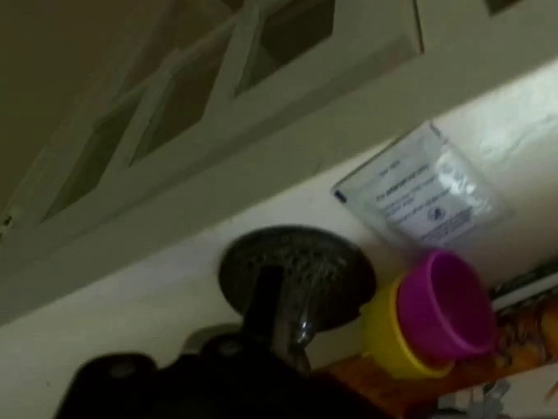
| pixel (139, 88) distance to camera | 71 cm |
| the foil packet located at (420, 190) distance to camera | 30 cm |
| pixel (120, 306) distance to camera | 40 cm |
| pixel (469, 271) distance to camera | 34 cm |
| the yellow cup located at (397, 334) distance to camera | 31 cm |
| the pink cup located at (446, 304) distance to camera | 32 cm |
